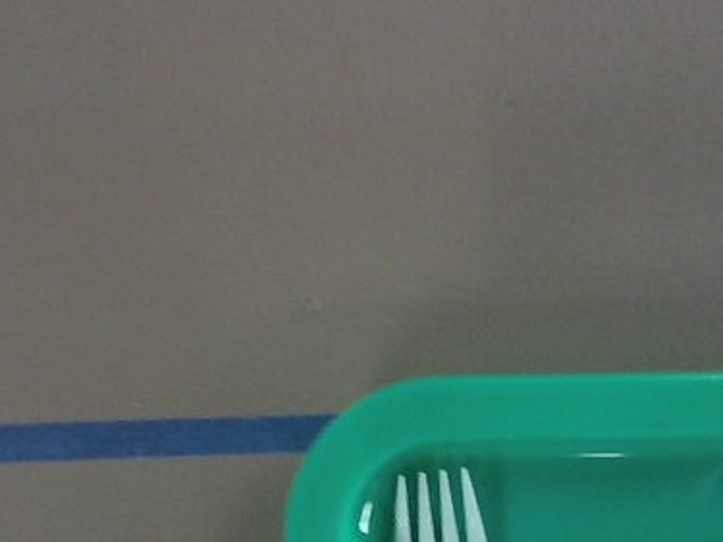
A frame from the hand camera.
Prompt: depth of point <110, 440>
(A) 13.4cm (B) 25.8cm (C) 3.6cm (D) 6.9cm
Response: B

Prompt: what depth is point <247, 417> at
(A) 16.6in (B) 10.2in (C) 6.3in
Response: B

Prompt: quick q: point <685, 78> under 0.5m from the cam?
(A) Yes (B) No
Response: A

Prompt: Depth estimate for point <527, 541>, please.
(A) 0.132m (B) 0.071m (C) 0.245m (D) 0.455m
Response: C

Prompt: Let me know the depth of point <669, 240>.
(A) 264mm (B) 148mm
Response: A

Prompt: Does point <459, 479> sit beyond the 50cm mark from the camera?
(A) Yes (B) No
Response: B

